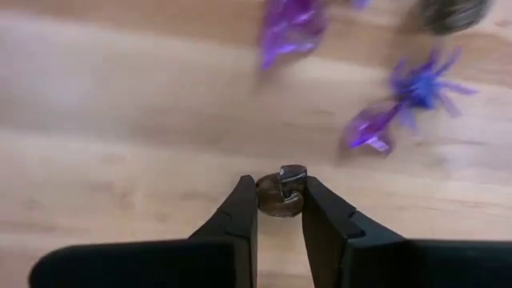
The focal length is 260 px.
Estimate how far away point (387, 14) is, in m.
0.10
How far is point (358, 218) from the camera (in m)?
0.07
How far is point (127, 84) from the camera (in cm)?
10.0
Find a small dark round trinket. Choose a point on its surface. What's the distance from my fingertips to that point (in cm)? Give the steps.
Where the fingertips would meet: pixel (286, 188), depth ~ 10.9 cm
Small dark round trinket: pixel (279, 194), depth ~ 10.3 cm
Forward = object depth - fingertip depth = 10.3 - 10.9 = -0.6 cm
Right of the fingertips ~ -0.3 cm
Down from the fingertips ~ 0.2 cm
Total distance = sqrt(forward**2 + right**2 + down**2) = sqrt((-0.6)**2 + (-0.3)**2 + 0.2**2) = 0.7 cm
